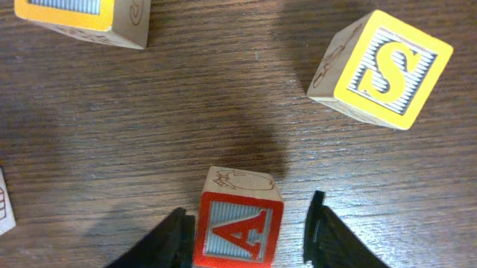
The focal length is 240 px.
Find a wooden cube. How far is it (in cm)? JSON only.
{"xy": [103, 21], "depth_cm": 7.5}
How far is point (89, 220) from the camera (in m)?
0.12
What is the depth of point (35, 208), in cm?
11.8
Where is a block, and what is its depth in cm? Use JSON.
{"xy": [384, 60], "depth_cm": 7.8}
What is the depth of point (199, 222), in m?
0.09
